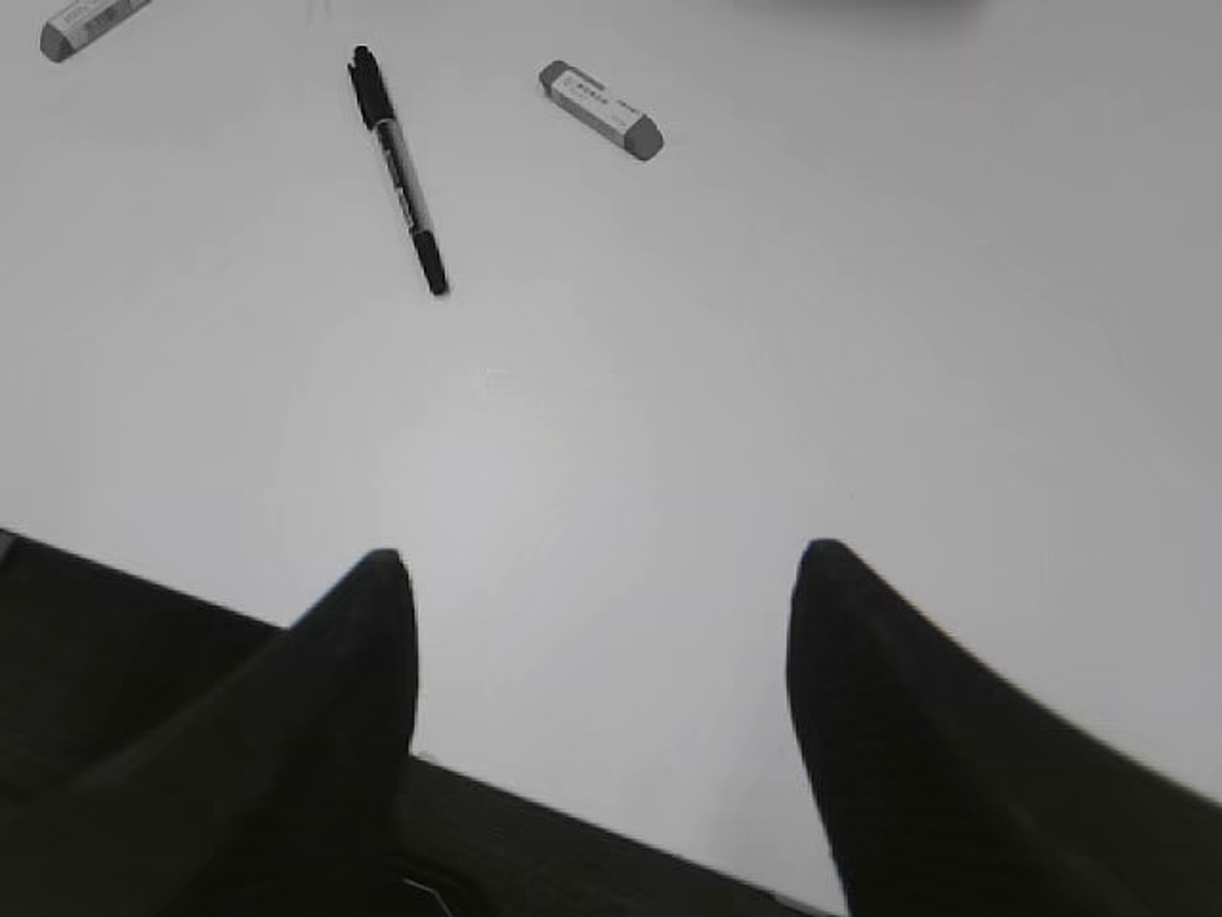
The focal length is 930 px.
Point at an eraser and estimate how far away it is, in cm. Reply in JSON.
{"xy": [600, 106], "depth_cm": 42.2}
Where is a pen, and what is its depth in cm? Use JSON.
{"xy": [400, 170], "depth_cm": 41.1}
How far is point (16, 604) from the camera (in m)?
1.043
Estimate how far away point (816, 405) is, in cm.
36.8
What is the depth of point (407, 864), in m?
0.904
